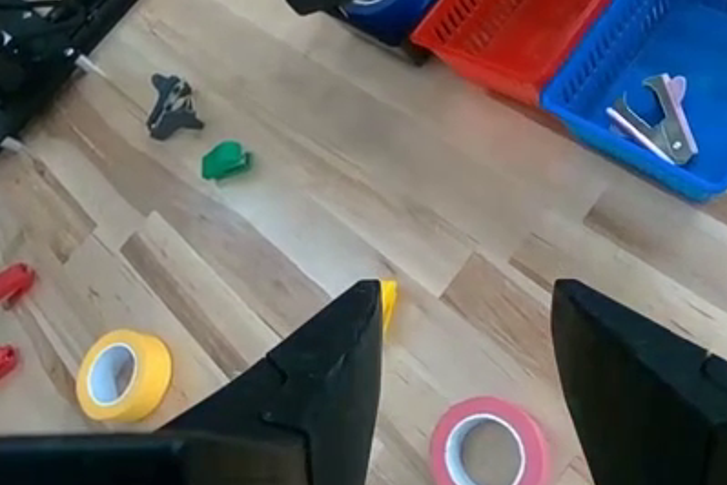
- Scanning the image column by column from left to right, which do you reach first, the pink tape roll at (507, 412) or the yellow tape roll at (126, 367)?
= the yellow tape roll
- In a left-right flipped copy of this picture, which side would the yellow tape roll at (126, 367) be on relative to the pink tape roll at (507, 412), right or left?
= right
